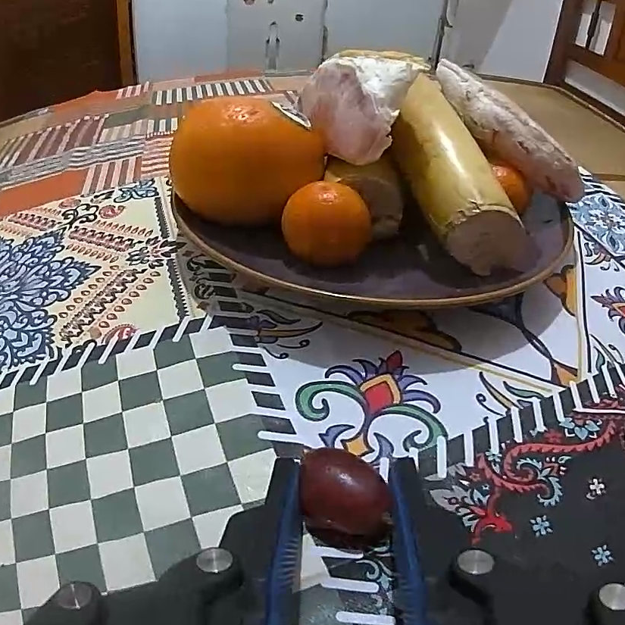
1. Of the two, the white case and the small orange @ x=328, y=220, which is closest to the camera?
Checking the white case against the small orange @ x=328, y=220, the one with less depth is the small orange.
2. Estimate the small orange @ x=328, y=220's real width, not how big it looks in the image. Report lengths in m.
Measured across, the small orange @ x=328, y=220 comes to 0.033 m.
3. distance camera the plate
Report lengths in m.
Along the camera's viewing axis, the plate is 0.186 m out.
